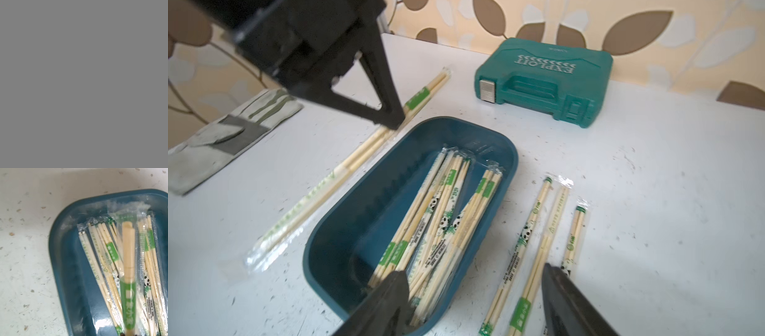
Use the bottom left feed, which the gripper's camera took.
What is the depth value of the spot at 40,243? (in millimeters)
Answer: 243 millimetres.
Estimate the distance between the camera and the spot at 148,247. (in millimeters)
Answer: 205 millimetres.
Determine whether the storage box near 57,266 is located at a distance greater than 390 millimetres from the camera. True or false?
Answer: False.
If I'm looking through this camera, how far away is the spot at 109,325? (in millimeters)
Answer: 236 millimetres.
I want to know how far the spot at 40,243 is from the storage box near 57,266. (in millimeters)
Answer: 80 millimetres.
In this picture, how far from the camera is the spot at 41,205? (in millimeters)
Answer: 239 millimetres.
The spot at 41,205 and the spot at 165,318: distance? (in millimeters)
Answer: 250 millimetres.
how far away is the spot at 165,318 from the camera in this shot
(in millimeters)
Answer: 209 millimetres.
